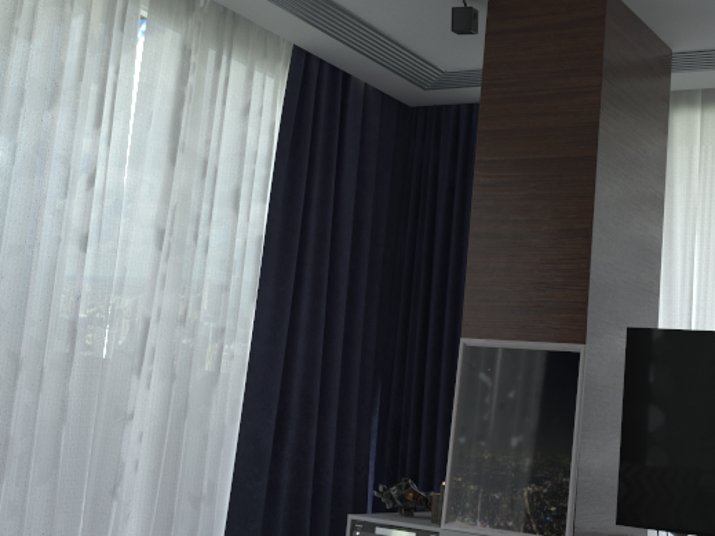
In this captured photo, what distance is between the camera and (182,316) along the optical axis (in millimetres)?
5019

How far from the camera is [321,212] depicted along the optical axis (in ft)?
19.3

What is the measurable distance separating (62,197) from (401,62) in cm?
195

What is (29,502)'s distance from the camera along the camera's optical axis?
14.5ft

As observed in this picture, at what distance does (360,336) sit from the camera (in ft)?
20.2

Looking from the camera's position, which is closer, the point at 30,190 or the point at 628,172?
the point at 30,190

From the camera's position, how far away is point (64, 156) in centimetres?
448

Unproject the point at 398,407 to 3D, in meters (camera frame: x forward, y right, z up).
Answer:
(6.36, 0.21, -0.72)

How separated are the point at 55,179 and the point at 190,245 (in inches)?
29.8

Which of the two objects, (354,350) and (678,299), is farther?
(354,350)

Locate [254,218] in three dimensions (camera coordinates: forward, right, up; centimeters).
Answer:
(550, -47, 23)

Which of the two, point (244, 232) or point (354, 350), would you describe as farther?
point (354, 350)

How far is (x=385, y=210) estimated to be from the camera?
20.9 ft

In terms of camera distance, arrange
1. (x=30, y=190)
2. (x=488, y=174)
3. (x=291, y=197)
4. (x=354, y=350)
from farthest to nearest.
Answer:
1. (x=354, y=350)
2. (x=291, y=197)
3. (x=488, y=174)
4. (x=30, y=190)

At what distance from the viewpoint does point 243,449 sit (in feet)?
17.8

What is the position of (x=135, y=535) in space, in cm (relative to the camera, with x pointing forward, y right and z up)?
(488, -88, -105)

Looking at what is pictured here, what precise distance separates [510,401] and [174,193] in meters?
1.62

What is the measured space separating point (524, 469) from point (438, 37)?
199 centimetres

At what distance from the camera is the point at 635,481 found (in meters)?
4.35

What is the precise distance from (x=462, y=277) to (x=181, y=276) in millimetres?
1792

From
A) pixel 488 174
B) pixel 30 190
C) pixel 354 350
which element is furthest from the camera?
pixel 354 350

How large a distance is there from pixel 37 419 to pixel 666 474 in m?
2.23

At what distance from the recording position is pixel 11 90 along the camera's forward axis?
14.1 feet
